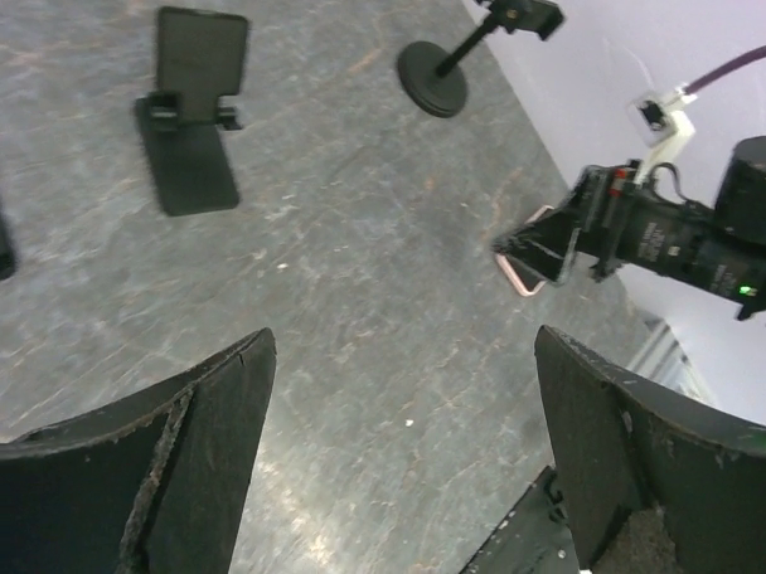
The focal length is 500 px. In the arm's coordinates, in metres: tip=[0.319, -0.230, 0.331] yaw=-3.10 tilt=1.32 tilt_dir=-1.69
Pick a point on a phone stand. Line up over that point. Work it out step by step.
Phone stand: at (199, 44)
Going straight down, the gripper lands at: (208, 425)
Error right in the picture ≈ -0.067 m
Error up in the picture ≈ 0.259 m
Picture right, in the arm's axes = (cos(yaw), sin(yaw)) = (cos(-3.10), sin(-3.10)) = (-0.999, -0.042)
Picture up, in the arm's axes = (-sin(yaw), cos(yaw)) = (0.042, -0.999)
Move = error right × picture right + error up × picture up = -0.067 × (-0.999, -0.042) + 0.259 × (0.042, -0.999) = (0.078, -0.256) m
Target = tip + move = (0.319, -0.230) + (0.078, -0.256) = (0.397, -0.486) m
Distance to move = √(0.078² + (-0.256)²) = 0.268 m
Lined up before moving (within 0.02 m)? 0.268 ≥ 0.02, so no
